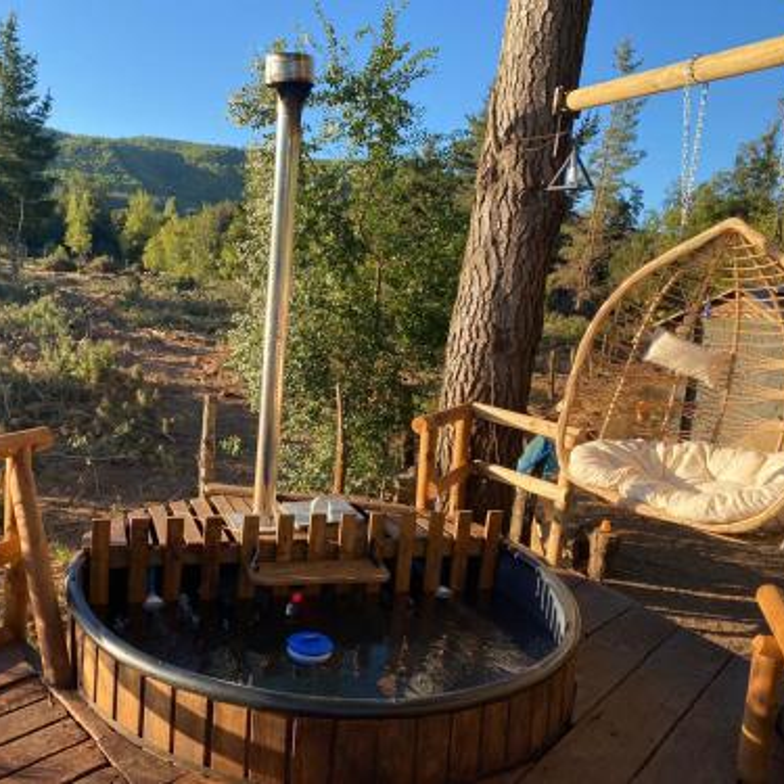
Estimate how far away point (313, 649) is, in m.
2.684
